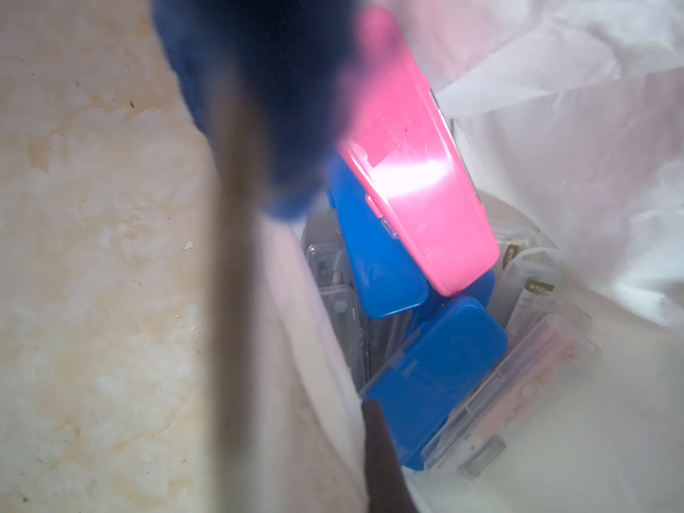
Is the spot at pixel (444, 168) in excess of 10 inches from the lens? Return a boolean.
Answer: False
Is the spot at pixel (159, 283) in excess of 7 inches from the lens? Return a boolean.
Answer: True
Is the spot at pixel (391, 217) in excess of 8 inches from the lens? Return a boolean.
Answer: False
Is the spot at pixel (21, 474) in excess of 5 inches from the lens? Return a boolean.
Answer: True
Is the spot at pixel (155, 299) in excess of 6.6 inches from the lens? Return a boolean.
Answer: True
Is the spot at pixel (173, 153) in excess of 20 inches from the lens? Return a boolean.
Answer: False
